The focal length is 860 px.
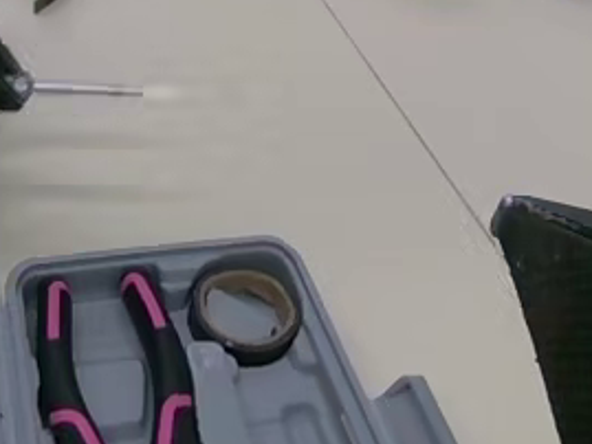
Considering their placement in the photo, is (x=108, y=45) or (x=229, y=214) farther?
(x=108, y=45)

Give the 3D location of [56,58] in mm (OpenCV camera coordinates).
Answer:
(-128, -88, 449)

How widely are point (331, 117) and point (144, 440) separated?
226 mm

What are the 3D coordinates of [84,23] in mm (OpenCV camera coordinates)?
(-119, -113, 476)

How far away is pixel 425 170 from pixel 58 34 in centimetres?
21.0

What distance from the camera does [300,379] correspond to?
0.328 meters

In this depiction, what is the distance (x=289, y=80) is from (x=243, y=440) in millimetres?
238

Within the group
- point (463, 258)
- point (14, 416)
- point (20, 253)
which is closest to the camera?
point (14, 416)

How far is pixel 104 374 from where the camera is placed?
30.8 centimetres

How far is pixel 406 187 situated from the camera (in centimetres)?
43.9

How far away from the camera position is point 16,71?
1.105 ft

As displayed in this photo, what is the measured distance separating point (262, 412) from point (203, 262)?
6.4 centimetres

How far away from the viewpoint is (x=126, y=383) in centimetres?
30.8

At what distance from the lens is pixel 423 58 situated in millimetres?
527

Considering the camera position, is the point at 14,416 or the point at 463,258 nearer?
the point at 14,416

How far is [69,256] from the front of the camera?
32.6 centimetres

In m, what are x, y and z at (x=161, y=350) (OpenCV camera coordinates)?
(-0.048, 0.046, 0.308)

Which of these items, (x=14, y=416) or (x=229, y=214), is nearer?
(x=14, y=416)

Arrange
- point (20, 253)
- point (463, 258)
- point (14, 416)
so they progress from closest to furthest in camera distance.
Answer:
point (14, 416)
point (20, 253)
point (463, 258)

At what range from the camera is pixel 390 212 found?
0.423 metres

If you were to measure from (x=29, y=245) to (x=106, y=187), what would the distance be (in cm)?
5.0

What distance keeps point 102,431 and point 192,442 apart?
0.032 m

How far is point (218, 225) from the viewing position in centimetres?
38.9
